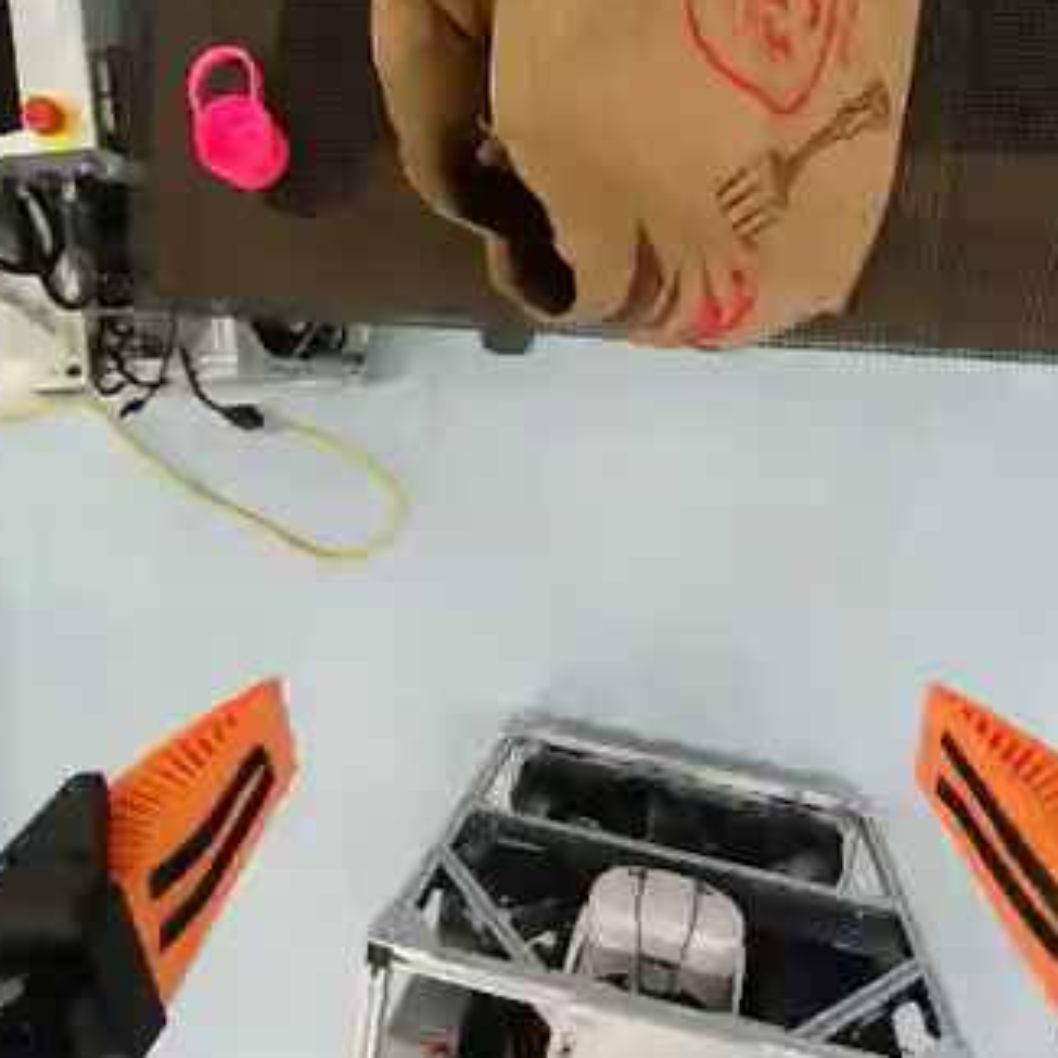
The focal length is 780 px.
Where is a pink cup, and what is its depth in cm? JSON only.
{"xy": [239, 144], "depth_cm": 48.2}
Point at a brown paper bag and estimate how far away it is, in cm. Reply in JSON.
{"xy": [646, 34], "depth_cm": 24.6}
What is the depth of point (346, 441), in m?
1.21
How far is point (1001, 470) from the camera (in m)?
1.11
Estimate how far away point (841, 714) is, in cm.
120.0
